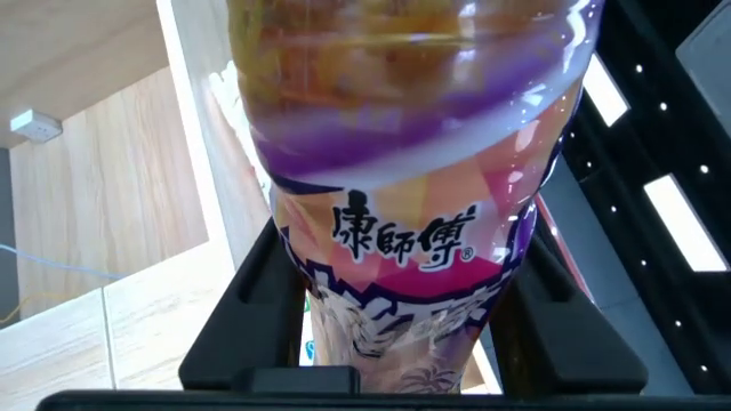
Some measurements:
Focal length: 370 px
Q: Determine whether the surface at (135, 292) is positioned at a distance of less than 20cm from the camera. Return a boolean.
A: False
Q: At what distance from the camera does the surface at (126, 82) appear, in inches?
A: Approximately 43.7in
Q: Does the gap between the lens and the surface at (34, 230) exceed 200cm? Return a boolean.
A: False
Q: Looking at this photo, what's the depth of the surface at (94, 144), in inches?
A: Approximately 44.3in
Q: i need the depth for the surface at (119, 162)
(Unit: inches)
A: Approximately 42.6in
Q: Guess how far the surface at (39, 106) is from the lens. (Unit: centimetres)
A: Approximately 107.8cm
